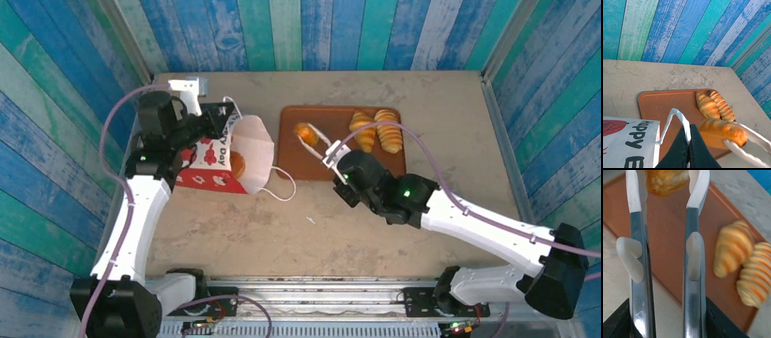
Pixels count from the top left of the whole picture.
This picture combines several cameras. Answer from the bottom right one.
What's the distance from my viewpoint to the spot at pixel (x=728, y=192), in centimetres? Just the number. 45.1
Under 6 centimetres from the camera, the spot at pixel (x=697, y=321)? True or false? False.
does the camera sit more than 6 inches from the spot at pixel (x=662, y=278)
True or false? True.
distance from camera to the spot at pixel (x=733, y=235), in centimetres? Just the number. 34.9
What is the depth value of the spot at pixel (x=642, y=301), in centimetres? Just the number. 7.9
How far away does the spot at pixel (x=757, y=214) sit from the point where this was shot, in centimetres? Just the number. 47.6
